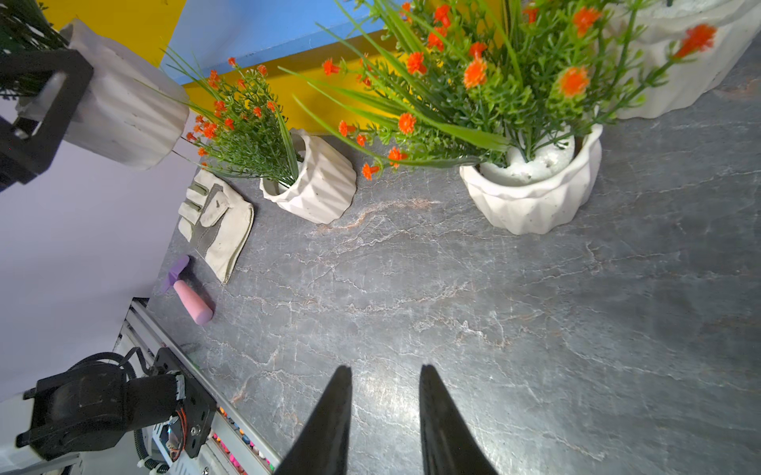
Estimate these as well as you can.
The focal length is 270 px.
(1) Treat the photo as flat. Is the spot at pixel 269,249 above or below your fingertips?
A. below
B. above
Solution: B
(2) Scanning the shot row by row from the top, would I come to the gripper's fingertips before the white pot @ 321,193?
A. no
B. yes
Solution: A
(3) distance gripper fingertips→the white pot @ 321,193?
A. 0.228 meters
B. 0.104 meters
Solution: A
